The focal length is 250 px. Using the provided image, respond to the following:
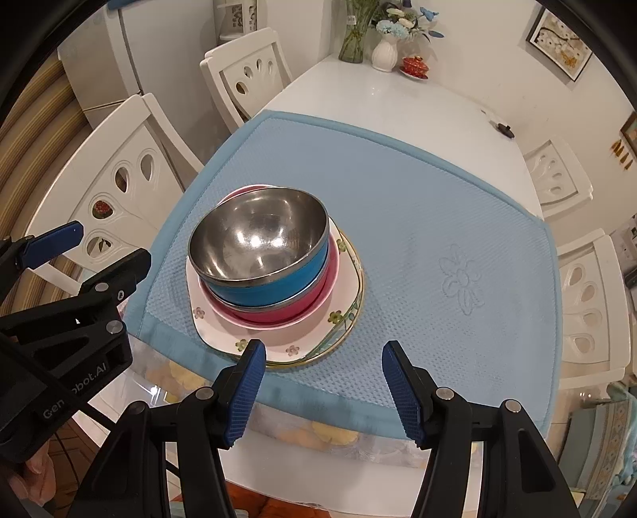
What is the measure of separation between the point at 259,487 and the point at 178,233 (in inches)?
12.87

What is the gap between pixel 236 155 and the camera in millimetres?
343

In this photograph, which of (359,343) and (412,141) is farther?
(412,141)

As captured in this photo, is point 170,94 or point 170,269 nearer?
point 170,269

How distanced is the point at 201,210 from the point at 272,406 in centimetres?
26.3

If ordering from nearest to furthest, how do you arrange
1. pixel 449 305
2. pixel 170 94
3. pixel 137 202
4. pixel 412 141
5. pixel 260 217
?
pixel 260 217 → pixel 449 305 → pixel 137 202 → pixel 412 141 → pixel 170 94

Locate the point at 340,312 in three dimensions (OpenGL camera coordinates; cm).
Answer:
(1.9, -3.1, -23.4)

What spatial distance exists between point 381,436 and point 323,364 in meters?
0.106

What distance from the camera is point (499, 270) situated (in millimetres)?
309

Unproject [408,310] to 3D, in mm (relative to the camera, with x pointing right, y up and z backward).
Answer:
(101, -35, -270)

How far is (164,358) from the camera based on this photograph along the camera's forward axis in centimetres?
23.7

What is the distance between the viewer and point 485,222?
0.338m

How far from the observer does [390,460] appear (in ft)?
0.697

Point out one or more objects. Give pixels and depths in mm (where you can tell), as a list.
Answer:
- steel-lined blue bowl (259, 243)
- red lidded cup (414, 64)
- gold-rimmed plate (350, 319)
- floral white plate (295, 347): 219 mm
- pink bowl (279, 313): 191 mm
- blue mat (418, 207): 331 mm

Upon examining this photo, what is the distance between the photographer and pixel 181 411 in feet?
0.205

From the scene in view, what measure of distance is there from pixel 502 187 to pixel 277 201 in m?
0.498

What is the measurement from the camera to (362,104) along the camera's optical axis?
1.496 ft

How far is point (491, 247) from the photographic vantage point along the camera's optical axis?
1.054ft
